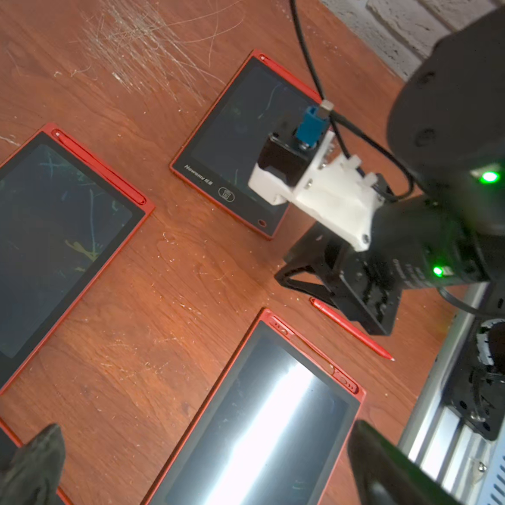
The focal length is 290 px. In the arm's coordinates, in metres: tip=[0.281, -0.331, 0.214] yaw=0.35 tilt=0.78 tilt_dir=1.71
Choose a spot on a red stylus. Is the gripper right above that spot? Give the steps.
Red stylus: at (377, 349)
Where the gripper would land: (170, 382)
Gap right in the image ~ 0.232 m
Gap up in the image ~ 0.028 m
Image right, in the arm's axes = (cos(yaw), sin(yaw)) = (cos(0.35), sin(0.35)) = (0.939, 0.343)
Image up, in the arm's axes = (-sin(yaw), cos(yaw)) = (-0.343, 0.939)
Move = gap right * image right + gap up * image up = 0.232 * (0.939, 0.343) + 0.028 * (-0.343, 0.939) = (0.208, 0.106) m
Target = tip + move = (0.281, -0.331) + (0.208, 0.106) = (0.489, -0.225) m
Distance to move = sqrt(0.208**2 + 0.106**2) = 0.233 m
Lined up (within 0.02 m)? 0.233 >= 0.02, so no
